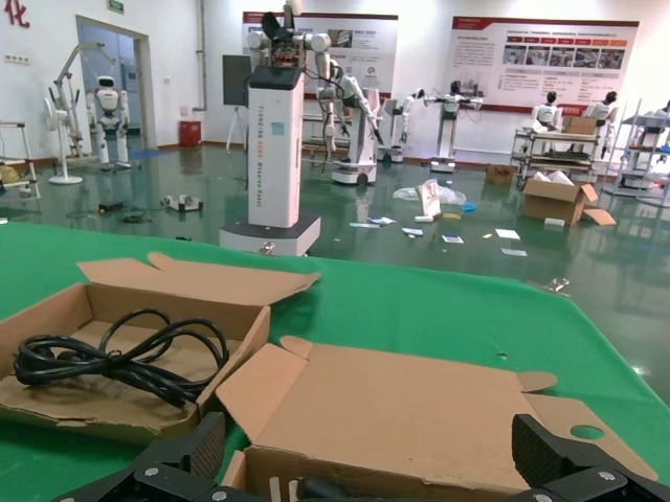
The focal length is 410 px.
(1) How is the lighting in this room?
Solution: Bright and fairly even, with reflections on the floor
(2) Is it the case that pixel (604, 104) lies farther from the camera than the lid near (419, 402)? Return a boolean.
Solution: true
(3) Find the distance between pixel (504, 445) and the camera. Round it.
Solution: 0.3 m
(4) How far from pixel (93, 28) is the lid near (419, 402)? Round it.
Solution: 7.0 m
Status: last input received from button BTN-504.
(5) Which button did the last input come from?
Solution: The last input came from button BTN-504.
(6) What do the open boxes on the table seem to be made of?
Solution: Brown cardboard
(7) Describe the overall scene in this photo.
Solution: A green-covered table in the foreground holds open boxes, one with a coiled black cable inside, and dark gripper parts show along the bottom edge. Behind it is a large room with a shiny floor, several white robots, and posters on the walls. Papers and packing material are scattered on the floor.
